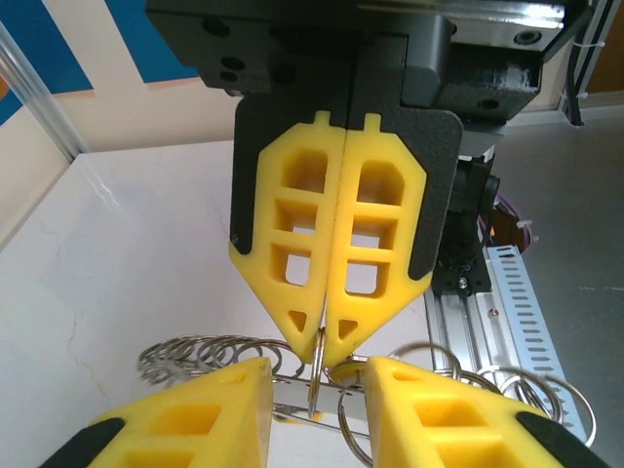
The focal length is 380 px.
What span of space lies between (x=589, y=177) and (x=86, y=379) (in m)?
0.757

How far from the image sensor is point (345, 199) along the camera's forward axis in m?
0.089

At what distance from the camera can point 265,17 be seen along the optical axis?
8.4cm

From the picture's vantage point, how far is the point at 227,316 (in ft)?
1.664

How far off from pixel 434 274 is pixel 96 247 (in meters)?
0.540

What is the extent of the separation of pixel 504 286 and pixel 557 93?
1.423ft

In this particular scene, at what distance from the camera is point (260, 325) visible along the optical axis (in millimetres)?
490

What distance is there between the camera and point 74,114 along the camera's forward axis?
2.685ft

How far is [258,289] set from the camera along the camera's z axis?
9.7 centimetres

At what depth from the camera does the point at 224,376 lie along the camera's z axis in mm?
81

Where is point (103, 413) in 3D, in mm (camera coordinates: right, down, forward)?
(-243, 210, 442)

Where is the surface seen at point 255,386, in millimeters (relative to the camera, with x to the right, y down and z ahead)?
(-11, 30, 76)

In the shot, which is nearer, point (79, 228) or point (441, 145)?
point (441, 145)

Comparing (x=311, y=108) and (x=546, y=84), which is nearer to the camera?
(x=311, y=108)

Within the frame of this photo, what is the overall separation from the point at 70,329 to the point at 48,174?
45.6 centimetres

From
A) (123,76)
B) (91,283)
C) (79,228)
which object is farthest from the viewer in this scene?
(123,76)

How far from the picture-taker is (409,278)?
9.3 cm
